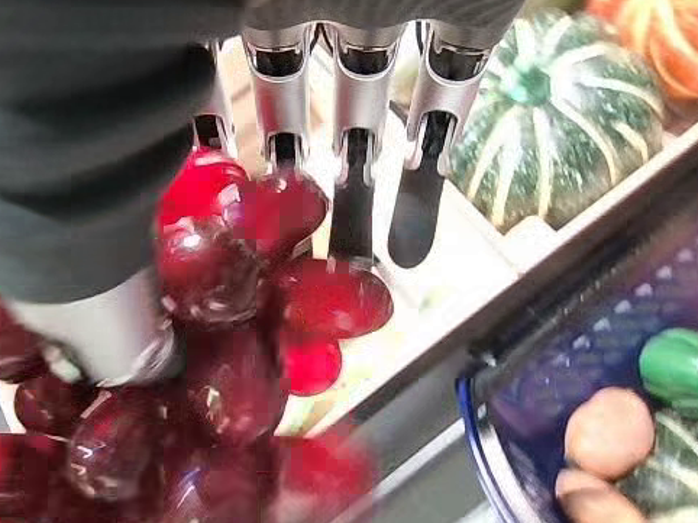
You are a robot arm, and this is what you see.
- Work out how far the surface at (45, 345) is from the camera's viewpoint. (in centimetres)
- 9 cm
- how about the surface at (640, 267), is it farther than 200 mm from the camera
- yes
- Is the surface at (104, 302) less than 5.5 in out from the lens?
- yes
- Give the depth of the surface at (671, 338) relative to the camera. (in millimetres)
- 522 mm
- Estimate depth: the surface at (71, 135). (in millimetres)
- 50 mm
